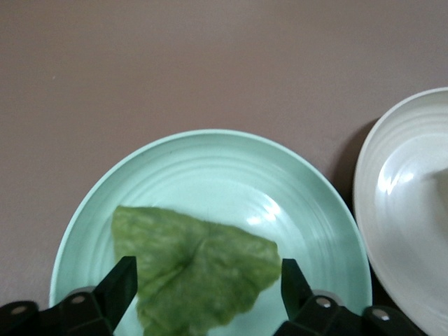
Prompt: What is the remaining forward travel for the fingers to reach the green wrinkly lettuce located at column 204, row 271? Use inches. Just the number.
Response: 0.3

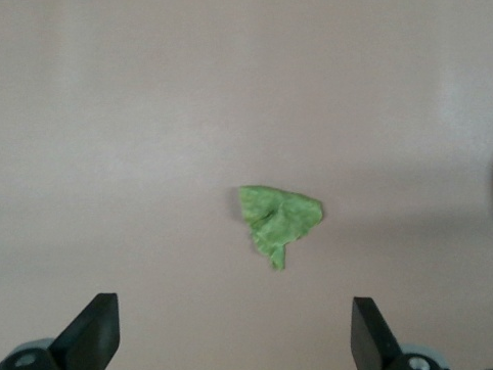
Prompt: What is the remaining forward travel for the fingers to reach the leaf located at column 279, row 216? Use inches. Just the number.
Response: 14.1

